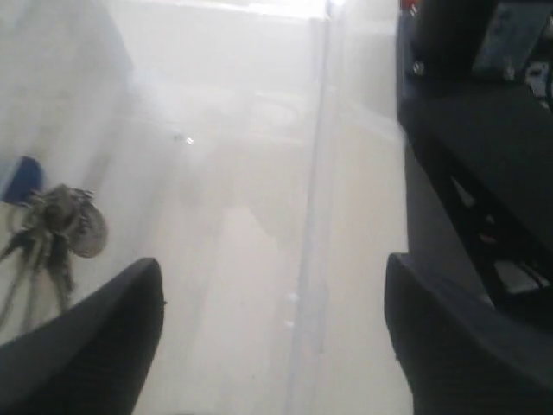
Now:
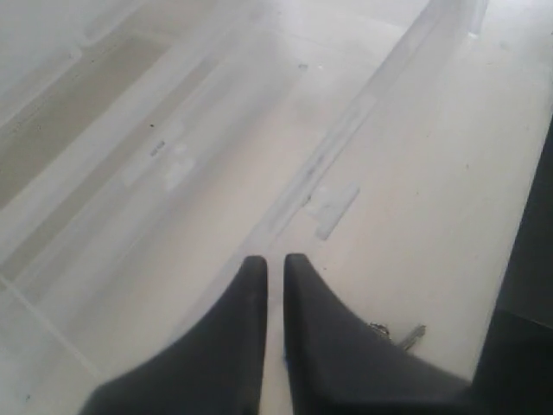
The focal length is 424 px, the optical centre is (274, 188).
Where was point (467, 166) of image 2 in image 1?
[354, 228]
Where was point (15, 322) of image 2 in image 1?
out of view
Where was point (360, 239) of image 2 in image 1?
[279, 327]
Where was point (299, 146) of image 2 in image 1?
[191, 233]
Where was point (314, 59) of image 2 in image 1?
[183, 130]
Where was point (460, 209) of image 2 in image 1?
[360, 273]
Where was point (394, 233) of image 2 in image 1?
[309, 312]
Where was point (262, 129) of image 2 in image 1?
[144, 219]
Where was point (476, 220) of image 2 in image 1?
[375, 281]
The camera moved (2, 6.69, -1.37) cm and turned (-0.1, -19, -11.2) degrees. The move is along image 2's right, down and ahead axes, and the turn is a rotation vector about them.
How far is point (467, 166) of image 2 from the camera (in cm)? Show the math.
Same point in image 1: (354, 228)
Lens distortion: small
Without the rotation = (354, 228) rotated by (0.1, 19, 11.2) degrees = (503, 264)
Parallax in y = 264 - 166 = 98 px
Pixels from centre = 264 - 188 = 76 px
Depth = (focal length * move down - pixels from centre * move ahead) / parallax = (424 * 6.69 - 76 * (-1.37)) / 98 = (2836.56 - (-104.12)) / 98 = 2940.68 / 98 = 30.0 cm
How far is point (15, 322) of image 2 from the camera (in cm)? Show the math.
Same point in image 1: out of view, so can't triangulate
Estimated depth: about 31.7 cm
